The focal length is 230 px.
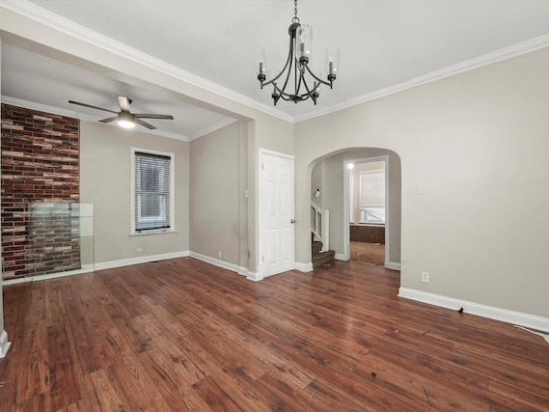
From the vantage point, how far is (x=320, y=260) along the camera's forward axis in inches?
195

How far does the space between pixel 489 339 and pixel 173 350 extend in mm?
2911

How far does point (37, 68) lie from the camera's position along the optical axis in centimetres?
301

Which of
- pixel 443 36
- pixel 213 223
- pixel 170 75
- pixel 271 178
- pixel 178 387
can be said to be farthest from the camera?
pixel 213 223

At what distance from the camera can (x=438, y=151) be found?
114 inches

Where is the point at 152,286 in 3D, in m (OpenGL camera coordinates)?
(-1.90, -1.25, -3.71)

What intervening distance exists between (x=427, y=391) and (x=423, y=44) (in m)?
3.12

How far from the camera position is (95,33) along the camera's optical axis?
7.70 feet

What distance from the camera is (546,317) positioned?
89.9 inches

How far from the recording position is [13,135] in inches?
153

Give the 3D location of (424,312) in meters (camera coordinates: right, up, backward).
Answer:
(1.77, -1.25, -2.73)

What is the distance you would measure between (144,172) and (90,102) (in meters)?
1.63

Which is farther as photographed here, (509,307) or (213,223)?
(213,223)

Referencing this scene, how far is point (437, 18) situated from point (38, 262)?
21.0 feet

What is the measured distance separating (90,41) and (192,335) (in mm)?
3055

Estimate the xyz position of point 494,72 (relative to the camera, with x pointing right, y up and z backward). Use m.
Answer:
(2.45, 1.48, -2.55)

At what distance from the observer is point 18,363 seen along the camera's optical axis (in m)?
1.90

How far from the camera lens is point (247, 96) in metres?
3.69

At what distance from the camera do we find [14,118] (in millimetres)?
3906

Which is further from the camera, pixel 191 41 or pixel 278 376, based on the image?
pixel 191 41

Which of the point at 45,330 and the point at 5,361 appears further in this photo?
the point at 45,330

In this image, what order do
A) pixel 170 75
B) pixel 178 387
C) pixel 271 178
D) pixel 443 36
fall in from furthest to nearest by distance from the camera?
pixel 271 178
pixel 170 75
pixel 443 36
pixel 178 387

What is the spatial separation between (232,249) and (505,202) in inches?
160
